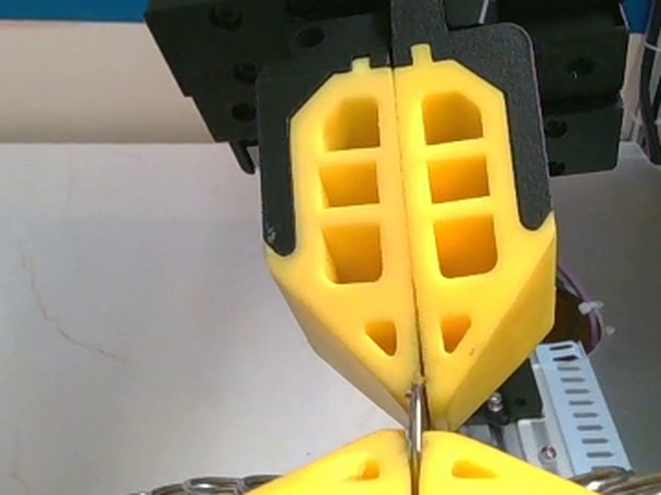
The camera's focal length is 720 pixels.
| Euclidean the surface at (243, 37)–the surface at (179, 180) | 607 mm |
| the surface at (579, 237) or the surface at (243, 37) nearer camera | the surface at (243, 37) |
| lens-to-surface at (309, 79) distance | 135 mm |
